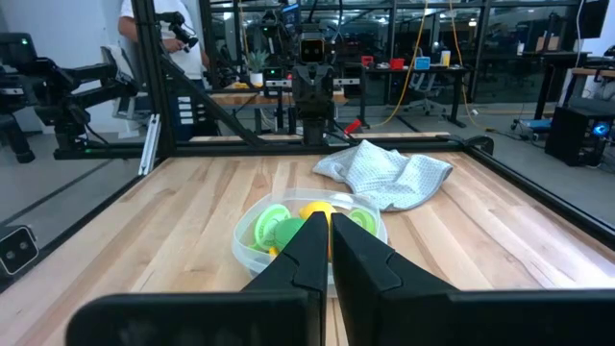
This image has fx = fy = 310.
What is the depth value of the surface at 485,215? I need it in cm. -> 48.7 centimetres
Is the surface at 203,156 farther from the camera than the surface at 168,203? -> yes
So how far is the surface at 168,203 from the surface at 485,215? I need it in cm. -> 52.1 centimetres
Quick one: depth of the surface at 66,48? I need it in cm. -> 327.0 centimetres
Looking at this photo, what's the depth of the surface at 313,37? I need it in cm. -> 56.5 centimetres
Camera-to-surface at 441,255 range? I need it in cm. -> 39.9 centimetres
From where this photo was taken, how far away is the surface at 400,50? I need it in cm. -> 427.5 centimetres
